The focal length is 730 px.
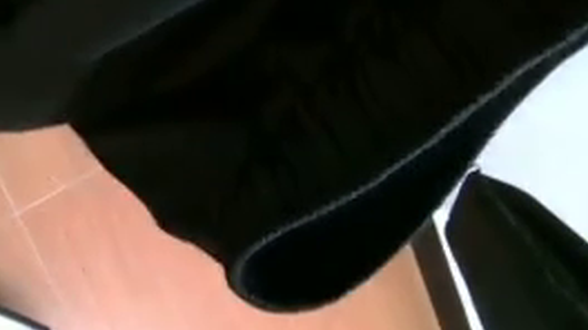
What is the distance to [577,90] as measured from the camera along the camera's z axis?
4.704ft

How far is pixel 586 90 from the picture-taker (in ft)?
4.679

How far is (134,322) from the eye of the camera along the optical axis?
1.355 meters

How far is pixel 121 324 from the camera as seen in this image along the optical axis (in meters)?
1.336

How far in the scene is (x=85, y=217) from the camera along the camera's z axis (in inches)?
51.19

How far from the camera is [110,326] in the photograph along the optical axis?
1319 millimetres

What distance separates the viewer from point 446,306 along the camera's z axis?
74.26 inches

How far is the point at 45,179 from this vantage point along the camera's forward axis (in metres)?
1.255

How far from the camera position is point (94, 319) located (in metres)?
1.299
